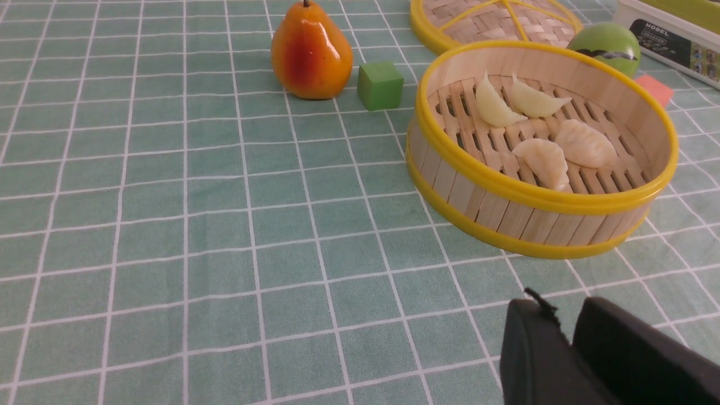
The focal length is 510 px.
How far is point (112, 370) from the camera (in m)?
0.309
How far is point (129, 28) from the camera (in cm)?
57.5
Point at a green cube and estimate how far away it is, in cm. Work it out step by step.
Location: (381, 80)
Edge pixels: (380, 62), (380, 109)
Size in the image = 109 − 62 = 47 px
True size ≈ 4.7 cm
Depth = focal length × true size ÷ size in the image = 510 × 4.7 ÷ 47 = 51.0 cm
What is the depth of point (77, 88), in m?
0.494
